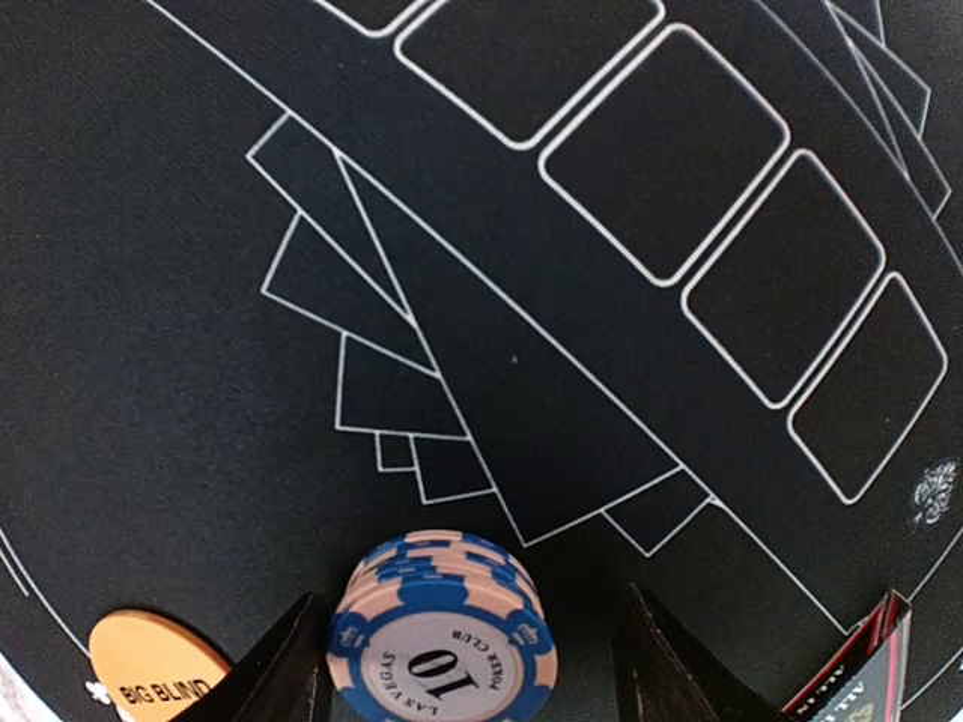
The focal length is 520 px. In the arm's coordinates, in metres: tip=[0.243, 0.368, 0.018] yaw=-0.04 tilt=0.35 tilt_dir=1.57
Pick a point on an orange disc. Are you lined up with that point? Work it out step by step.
Orange disc: at (155, 668)
Where the gripper would land: (474, 620)
Gap right in the image ~ -0.080 m
Gap up in the image ~ -0.026 m
Image right, in the arm's axes = (cos(yaw), sin(yaw)) = (cos(-0.04), sin(-0.04)) = (0.999, -0.040)
Image up, in the arm's axes = (-sin(yaw), cos(yaw)) = (0.040, 0.999)
Move = gap right * image right + gap up * image up = -0.080 * (0.999, -0.040) + (-0.026) * (0.040, 0.999) = (-0.081, -0.023) m
Goal = tip + move = (0.243, 0.368) + (-0.081, -0.023) = (0.162, 0.345) m
Distance to move = sqrt((-0.081)**2 + (-0.023)**2) = 0.084 m
Lined up (within 0.02 m)? 0.084 >= 0.02, so no
